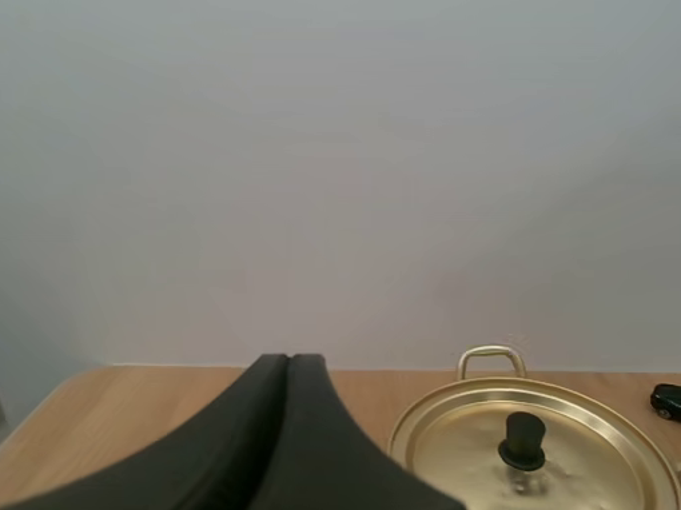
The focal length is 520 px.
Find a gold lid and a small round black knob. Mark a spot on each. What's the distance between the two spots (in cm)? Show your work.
Gold lid: pixel (597, 501), depth ≈ 29.2 cm
Small round black knob: pixel (520, 449), depth ≈ 31.2 cm
Offset across the image ≈ 4.4 cm
Depth offset = 31.2 - 29.2 = 2.0 cm
Total distance = sqrt(offset across the image^2 + depth offset^2) = sqrt(4.4^2 + 2.0^2) = 4.8 cm
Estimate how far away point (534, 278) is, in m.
0.50
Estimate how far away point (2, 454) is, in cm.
45.5
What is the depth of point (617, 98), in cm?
42.9
